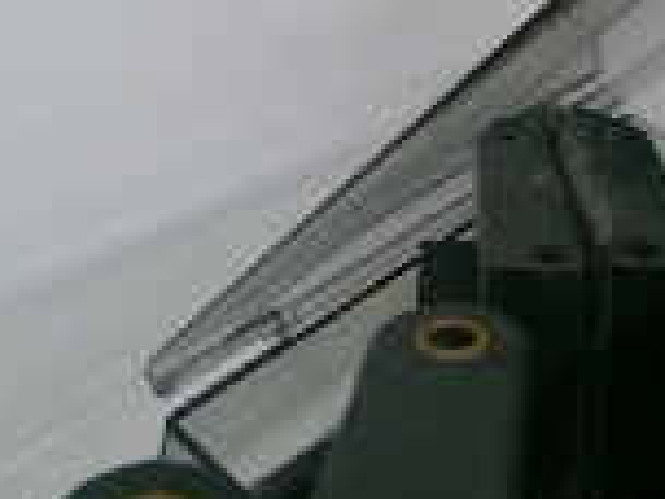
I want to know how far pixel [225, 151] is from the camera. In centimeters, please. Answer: 29.0
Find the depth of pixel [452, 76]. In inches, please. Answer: 14.0
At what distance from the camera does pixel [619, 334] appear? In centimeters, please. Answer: 7.8
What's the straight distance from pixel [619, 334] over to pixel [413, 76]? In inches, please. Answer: 11.0
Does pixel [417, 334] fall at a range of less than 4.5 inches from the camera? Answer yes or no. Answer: yes
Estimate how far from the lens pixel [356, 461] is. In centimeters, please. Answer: 6.2
